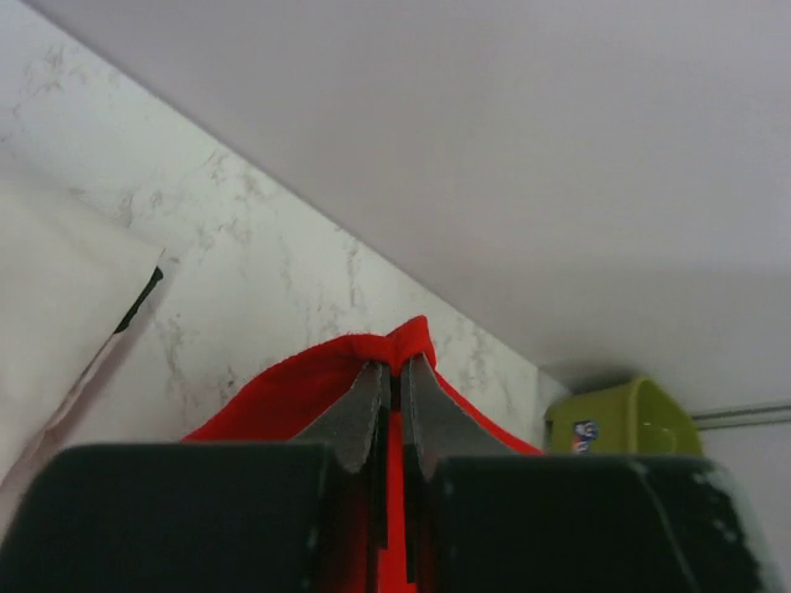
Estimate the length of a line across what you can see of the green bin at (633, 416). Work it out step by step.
Real size ≈ 25.5 cm
Edges: (546, 414), (689, 416)
Apparent size = sqrt((689 - 546)^2 + (416 - 414)^2) = 143 px
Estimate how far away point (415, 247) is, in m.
0.68
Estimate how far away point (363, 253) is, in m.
0.69
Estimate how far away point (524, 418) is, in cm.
81.4
